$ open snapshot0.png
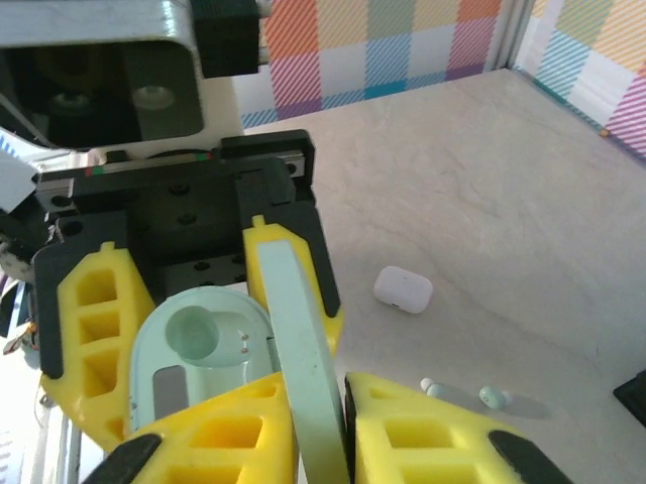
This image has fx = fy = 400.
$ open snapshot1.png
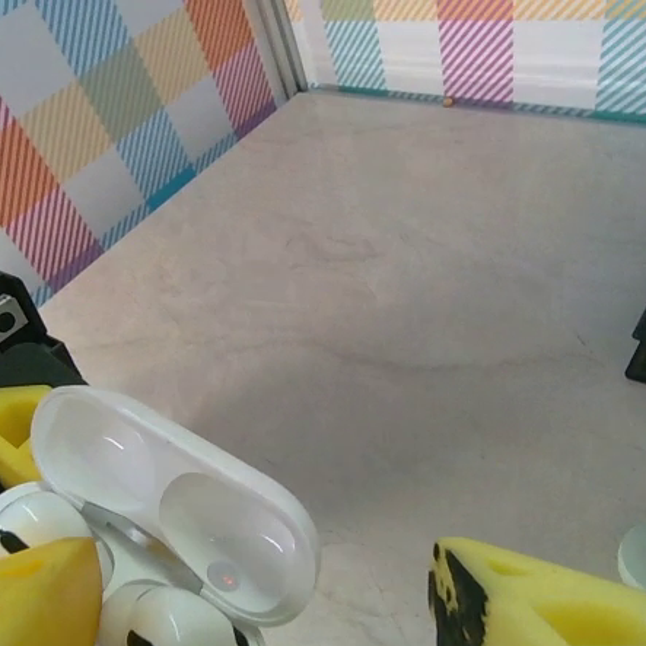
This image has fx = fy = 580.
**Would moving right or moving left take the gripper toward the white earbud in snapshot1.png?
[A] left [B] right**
A

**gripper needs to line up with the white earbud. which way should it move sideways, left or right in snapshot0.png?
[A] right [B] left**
A

